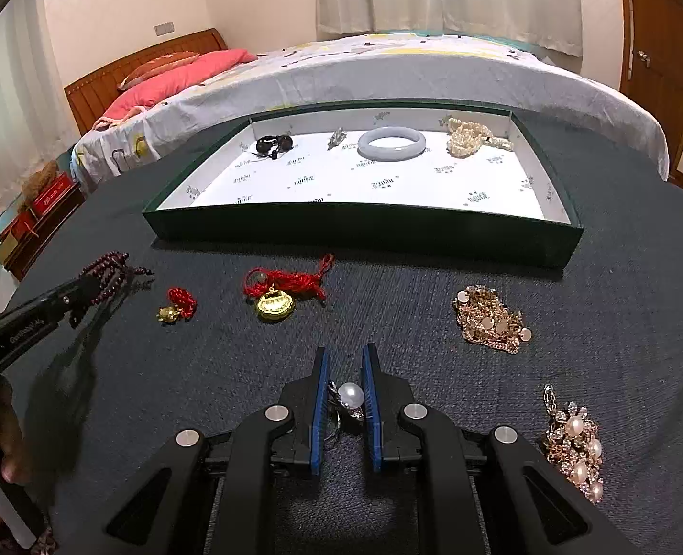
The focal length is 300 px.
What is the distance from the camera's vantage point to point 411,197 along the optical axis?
8.32 inches

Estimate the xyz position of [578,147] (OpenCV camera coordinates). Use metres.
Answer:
(0.324, -0.181, 0.273)

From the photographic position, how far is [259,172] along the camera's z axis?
28.3cm

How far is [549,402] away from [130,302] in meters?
0.282

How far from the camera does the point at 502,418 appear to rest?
10.2cm

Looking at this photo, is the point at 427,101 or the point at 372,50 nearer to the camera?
the point at 427,101

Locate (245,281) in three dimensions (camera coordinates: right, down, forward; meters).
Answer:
(-0.061, 0.002, 0.180)

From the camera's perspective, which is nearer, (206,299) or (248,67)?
(206,299)

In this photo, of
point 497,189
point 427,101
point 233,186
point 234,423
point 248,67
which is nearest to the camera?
point 234,423

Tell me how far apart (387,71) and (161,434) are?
0.585 metres

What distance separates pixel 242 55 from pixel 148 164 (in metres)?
1.317

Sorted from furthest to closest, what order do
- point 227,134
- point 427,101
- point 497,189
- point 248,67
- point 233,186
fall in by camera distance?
1. point 248,67
2. point 427,101
3. point 227,134
4. point 233,186
5. point 497,189

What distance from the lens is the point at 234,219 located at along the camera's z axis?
0.618 feet

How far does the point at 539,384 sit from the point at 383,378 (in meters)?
0.081

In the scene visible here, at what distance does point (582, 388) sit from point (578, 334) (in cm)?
3.2

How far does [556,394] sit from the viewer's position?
10.2 centimetres

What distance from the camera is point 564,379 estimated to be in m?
0.105

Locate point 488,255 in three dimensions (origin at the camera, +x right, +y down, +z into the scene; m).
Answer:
(0.085, -0.013, 0.155)

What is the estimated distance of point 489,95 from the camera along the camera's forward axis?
1.287 feet

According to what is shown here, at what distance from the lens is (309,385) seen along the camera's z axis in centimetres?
9.0

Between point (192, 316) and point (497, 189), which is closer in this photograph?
point (192, 316)

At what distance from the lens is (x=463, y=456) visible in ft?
0.186
